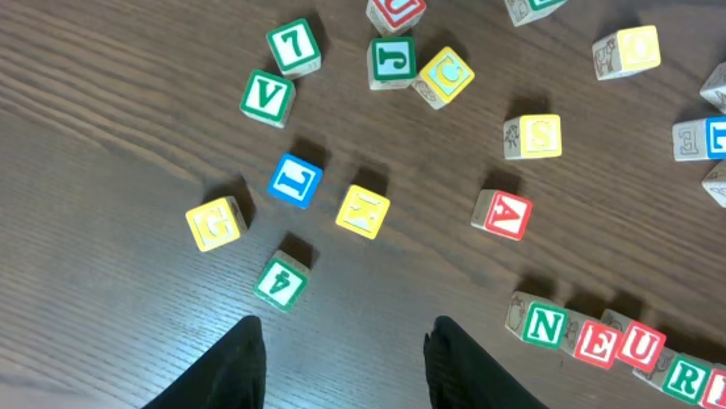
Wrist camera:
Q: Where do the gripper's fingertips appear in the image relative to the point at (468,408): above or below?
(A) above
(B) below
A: A
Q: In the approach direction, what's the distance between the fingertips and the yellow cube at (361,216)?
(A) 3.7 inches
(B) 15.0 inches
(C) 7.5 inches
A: C
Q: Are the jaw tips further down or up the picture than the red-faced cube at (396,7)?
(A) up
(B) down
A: B
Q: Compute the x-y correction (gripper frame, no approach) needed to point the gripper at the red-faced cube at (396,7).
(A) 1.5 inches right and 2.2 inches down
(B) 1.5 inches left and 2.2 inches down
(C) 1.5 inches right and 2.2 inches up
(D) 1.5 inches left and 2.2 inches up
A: C
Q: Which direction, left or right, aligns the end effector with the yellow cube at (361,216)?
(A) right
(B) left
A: A
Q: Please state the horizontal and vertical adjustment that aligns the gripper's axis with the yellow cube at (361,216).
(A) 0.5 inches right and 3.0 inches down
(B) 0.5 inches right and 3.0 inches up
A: A
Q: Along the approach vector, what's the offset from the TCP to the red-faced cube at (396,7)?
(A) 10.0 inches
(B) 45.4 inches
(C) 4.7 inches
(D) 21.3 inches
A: A
